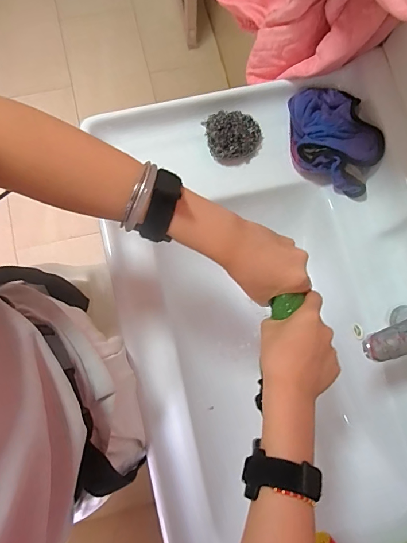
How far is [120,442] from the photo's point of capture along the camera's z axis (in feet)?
1.324

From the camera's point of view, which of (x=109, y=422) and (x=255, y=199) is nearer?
(x=109, y=422)

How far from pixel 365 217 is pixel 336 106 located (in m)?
0.177

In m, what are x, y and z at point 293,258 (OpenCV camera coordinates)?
(0.087, -0.013, 0.360)

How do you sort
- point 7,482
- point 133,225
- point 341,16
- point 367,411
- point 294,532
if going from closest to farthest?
point 7,482
point 294,532
point 133,225
point 341,16
point 367,411

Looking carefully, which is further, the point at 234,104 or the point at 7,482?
the point at 234,104

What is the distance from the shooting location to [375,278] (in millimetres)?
572

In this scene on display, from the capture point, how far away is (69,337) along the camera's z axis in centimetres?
39.2

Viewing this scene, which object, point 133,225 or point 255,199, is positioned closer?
point 133,225

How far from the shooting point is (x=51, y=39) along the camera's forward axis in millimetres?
1627

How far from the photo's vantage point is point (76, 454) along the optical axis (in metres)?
0.298

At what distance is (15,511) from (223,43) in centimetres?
162.4

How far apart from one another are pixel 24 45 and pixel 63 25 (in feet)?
0.618

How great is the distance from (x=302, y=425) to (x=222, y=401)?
0.983 ft

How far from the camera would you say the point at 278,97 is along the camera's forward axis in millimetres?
587

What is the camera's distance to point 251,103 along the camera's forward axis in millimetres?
587

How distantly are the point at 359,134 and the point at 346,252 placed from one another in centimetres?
17.7

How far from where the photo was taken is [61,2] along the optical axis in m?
1.571

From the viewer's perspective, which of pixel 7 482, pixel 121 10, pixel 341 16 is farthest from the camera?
pixel 121 10

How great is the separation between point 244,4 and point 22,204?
90.7 cm

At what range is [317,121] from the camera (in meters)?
0.551

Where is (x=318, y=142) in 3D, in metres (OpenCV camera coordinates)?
(0.170, -0.188, 0.547)

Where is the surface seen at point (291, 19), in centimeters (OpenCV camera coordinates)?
(12.7, -35.9, 53.6)
